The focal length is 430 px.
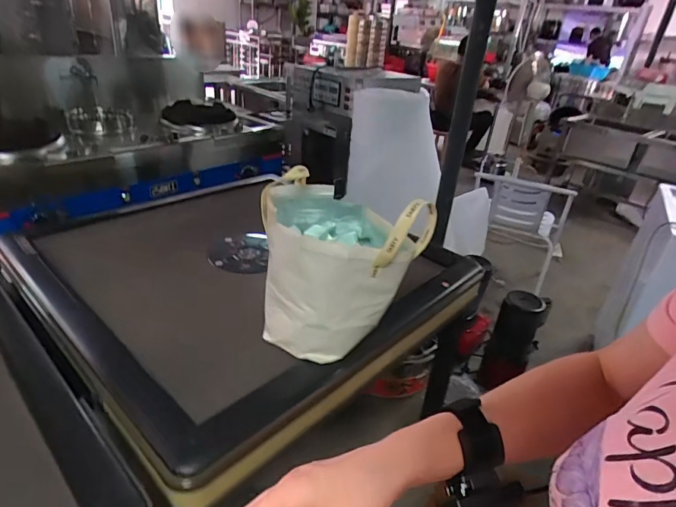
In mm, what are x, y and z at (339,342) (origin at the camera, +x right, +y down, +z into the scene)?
(4, 176, 851)

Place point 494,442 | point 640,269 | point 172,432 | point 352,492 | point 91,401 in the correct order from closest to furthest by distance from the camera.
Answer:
point 352,492
point 494,442
point 172,432
point 91,401
point 640,269

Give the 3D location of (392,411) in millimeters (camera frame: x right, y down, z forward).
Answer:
(215, 628, 1713)

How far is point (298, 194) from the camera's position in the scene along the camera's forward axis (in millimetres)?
904

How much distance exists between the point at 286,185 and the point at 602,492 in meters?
0.743

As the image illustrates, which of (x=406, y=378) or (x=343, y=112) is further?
(x=343, y=112)

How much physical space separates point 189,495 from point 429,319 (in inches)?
25.81

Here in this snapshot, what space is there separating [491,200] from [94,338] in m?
2.137

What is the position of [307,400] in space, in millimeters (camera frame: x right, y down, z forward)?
(-55, 270, 795)

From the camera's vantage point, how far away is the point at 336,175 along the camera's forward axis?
2814mm

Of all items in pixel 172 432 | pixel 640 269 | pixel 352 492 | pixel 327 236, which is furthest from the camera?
pixel 640 269

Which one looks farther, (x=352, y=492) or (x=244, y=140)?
(x=244, y=140)

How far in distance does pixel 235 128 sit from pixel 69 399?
5.712 ft

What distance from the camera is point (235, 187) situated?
1626 millimetres

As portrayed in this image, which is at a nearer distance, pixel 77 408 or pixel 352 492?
pixel 352 492

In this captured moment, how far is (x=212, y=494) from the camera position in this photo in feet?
2.200

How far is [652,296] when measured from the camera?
1.515 metres

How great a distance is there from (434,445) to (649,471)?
0.172m

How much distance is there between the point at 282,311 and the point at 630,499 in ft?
2.309

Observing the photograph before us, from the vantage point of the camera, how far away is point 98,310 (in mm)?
990

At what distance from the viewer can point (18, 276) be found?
1.029 meters

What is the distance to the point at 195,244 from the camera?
1213 mm

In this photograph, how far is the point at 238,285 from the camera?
43.57 inches
